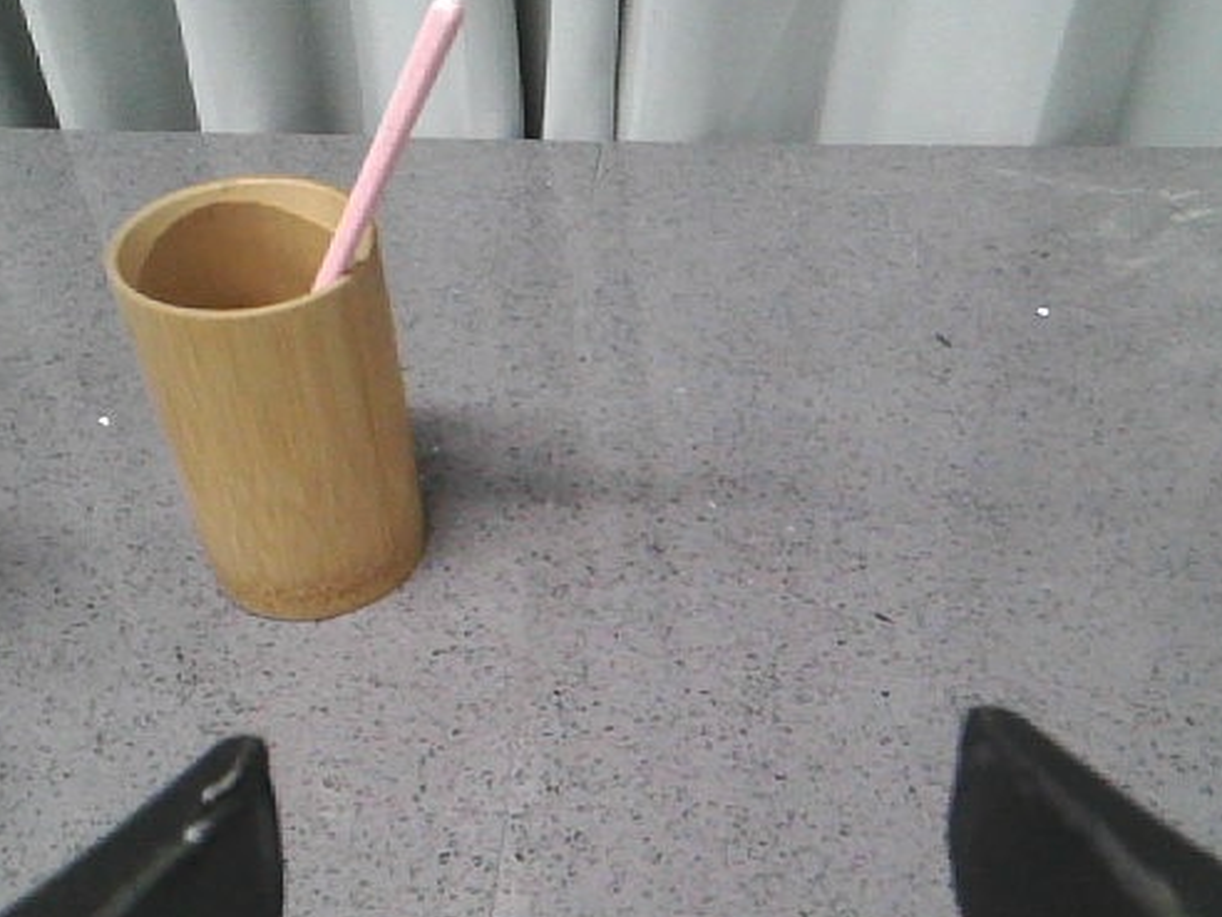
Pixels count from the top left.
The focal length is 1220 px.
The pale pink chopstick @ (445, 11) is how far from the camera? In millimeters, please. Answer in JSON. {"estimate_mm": 288}
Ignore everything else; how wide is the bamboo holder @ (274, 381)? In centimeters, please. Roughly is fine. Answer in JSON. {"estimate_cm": 7}
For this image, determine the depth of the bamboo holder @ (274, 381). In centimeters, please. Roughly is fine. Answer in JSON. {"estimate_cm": 35}
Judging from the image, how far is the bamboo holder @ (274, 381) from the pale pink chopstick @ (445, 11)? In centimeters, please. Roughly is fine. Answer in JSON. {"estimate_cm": 12}
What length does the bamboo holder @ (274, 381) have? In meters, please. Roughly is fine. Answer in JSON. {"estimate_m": 0.15}
